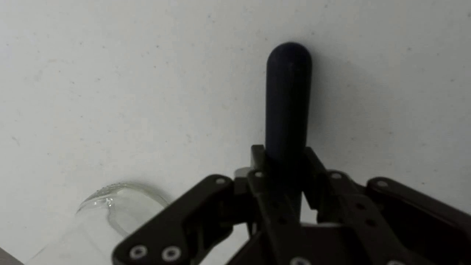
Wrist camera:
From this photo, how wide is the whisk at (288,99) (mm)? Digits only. 23
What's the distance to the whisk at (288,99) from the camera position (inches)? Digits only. 5.5
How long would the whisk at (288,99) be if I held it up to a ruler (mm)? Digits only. 67
